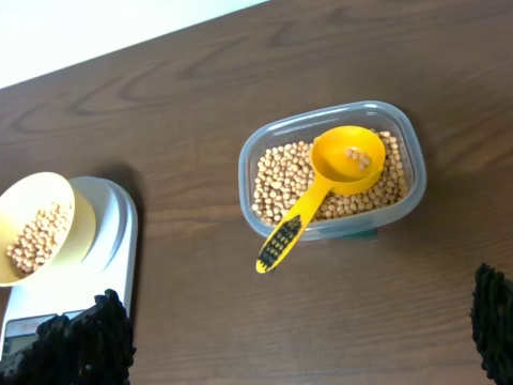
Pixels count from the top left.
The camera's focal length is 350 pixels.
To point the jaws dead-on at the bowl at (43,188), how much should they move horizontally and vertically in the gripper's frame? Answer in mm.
Left by 271 mm / down by 84 mm.
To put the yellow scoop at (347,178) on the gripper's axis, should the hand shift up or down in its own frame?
Down.
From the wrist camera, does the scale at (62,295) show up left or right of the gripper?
Left.
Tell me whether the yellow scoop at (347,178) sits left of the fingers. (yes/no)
No.
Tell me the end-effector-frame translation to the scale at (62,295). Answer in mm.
Left by 246 mm / down by 186 mm / forward by 217 mm.
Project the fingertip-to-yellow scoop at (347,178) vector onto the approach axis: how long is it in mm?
~223 mm.
